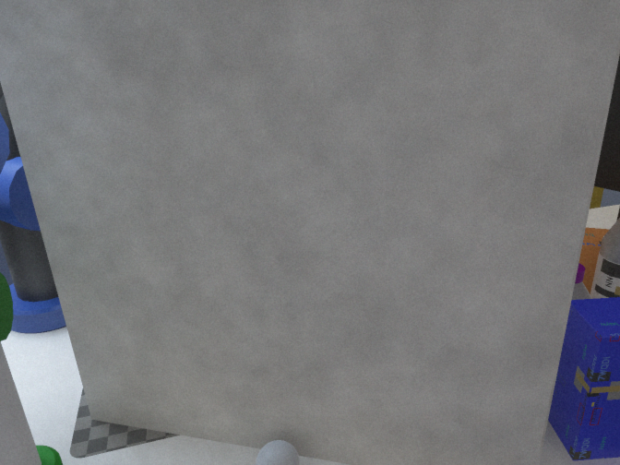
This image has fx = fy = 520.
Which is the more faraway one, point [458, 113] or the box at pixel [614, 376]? the box at pixel [614, 376]
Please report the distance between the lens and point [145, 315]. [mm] approximately 473 mm
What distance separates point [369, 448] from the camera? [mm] approximately 464 mm
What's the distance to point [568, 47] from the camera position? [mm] approximately 295 mm
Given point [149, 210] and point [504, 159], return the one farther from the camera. point [149, 210]
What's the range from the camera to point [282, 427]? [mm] approximately 483 mm
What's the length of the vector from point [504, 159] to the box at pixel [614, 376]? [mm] approximately 238 mm
